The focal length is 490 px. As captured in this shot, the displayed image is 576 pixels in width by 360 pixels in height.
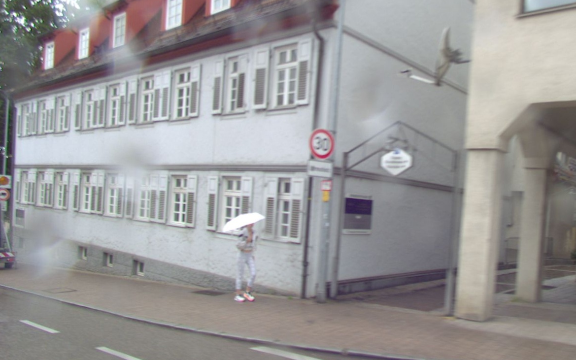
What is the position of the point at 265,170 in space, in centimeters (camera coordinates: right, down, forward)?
(-50, -20, 1151)

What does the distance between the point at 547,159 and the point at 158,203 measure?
10.4 metres

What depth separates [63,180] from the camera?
64.2ft

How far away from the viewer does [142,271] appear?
1545 cm

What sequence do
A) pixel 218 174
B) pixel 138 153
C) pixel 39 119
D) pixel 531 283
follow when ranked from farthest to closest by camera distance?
pixel 39 119 > pixel 138 153 > pixel 218 174 > pixel 531 283

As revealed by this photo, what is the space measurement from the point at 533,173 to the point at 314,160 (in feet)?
15.5

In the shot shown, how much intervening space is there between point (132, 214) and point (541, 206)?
38.5 ft

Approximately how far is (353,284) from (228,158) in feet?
14.3

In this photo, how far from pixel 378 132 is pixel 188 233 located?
19.0 feet

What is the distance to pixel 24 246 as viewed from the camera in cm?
2218

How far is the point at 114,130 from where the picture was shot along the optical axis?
55.3 feet

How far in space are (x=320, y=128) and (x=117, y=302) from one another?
227 inches

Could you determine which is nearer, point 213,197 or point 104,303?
point 104,303

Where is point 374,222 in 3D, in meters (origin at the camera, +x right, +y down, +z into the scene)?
(2.06, 0.99, 11.56)

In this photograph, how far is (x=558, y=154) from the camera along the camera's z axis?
1023 cm

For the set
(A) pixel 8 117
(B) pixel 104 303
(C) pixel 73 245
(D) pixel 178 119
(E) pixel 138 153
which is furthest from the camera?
(A) pixel 8 117

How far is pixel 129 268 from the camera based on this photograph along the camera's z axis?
15.7 metres

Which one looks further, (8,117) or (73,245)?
(8,117)

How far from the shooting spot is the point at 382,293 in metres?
11.2

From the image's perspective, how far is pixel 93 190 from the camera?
17813 mm

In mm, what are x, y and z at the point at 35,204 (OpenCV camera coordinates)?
(-10664, 1064, 21713)

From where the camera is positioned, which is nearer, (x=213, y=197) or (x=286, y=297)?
(x=286, y=297)

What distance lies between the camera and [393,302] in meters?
12.1
